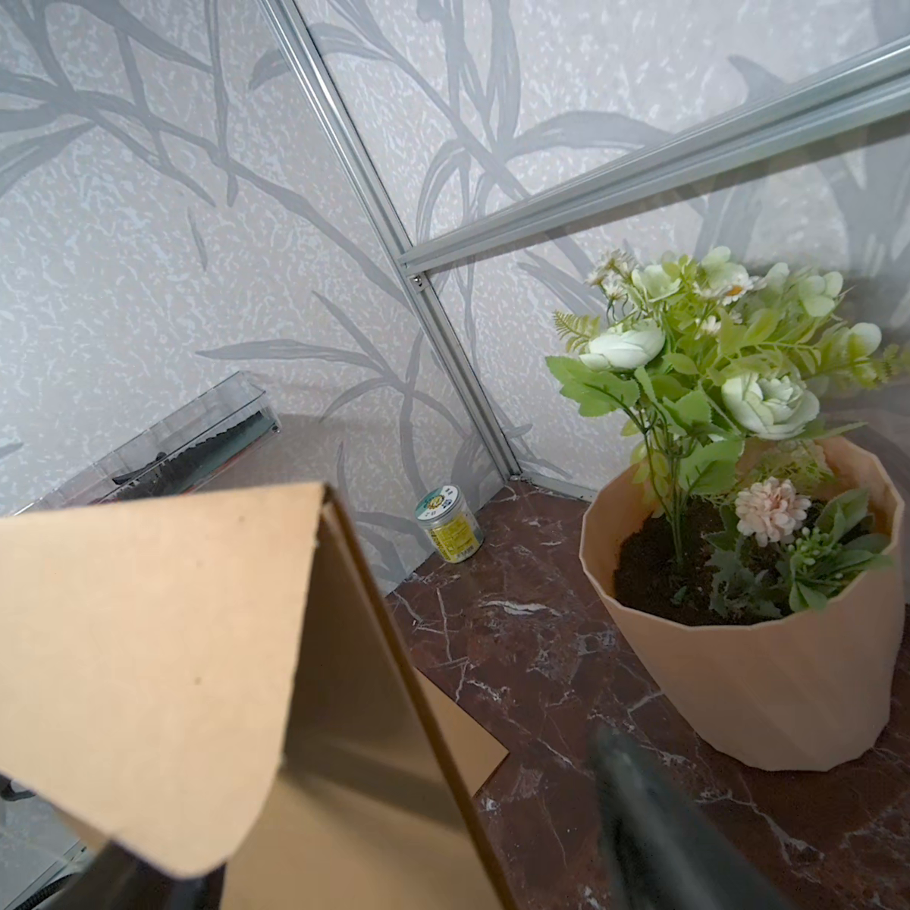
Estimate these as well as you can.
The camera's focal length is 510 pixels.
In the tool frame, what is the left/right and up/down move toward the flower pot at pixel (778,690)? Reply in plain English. To center the flower pot at pixel (778,690) on the tool axis, the gripper moves 229 millimetres right and 176 millimetres down.
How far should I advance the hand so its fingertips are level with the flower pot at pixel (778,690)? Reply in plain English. The flower pot at pixel (778,690) is 165 millimetres ahead.
